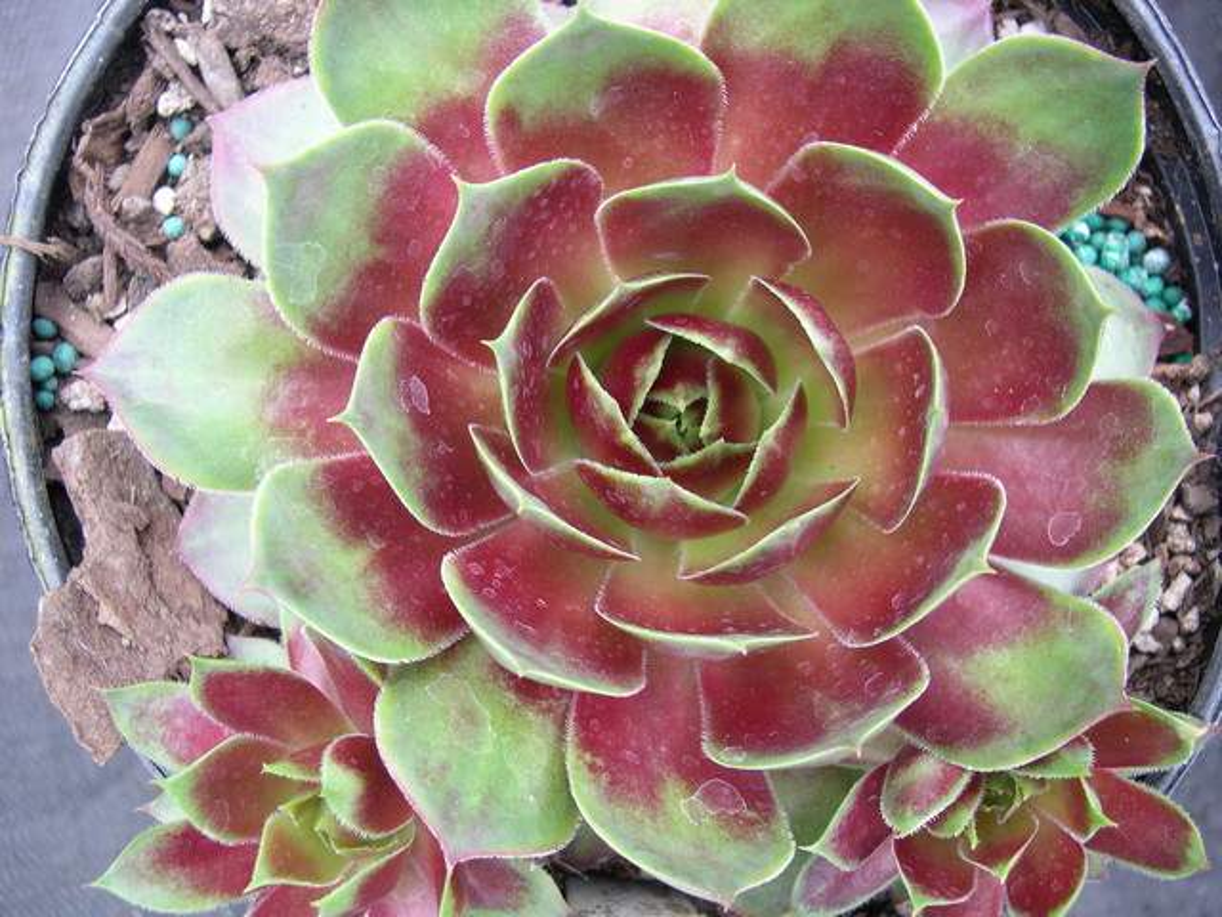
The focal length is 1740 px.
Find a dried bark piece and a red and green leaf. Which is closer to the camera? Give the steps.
Dried bark piece: at (119, 591), depth ≈ 22.0 cm
Red and green leaf: at (233, 377), depth ≈ 18.6 cm
Comparison: 18.6 < 22.0
Closer: red and green leaf
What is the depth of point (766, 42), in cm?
18.0
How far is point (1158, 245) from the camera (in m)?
0.245
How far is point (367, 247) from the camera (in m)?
0.178
